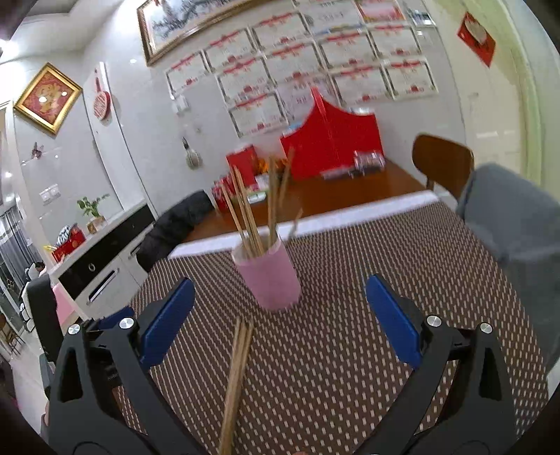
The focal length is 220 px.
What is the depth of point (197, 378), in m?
0.241
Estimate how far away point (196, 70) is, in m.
0.915
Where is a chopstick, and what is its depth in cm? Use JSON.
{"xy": [244, 239], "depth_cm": 35.0}
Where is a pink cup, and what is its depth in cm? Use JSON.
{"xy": [269, 275], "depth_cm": 30.2}
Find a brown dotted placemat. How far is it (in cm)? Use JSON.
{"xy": [325, 375], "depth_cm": 20.5}
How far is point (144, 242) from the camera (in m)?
0.693
